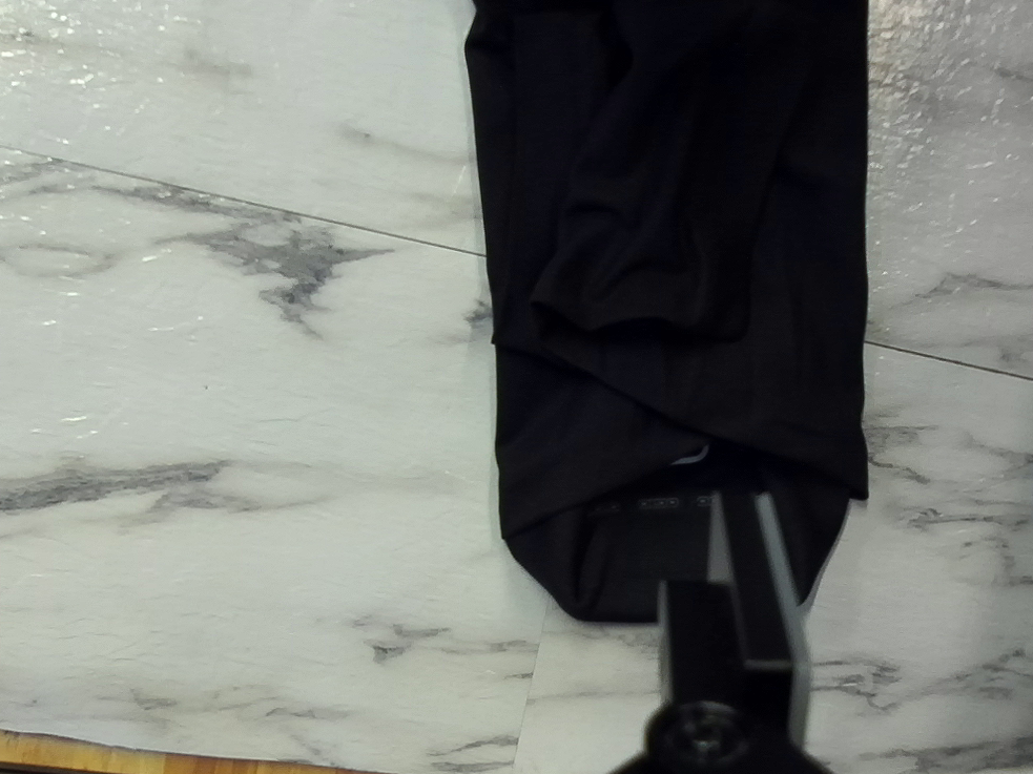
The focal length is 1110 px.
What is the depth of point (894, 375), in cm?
58.3
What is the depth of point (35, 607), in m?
0.53
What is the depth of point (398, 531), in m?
0.55
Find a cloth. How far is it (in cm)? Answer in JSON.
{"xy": [664, 59], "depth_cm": 47.8}
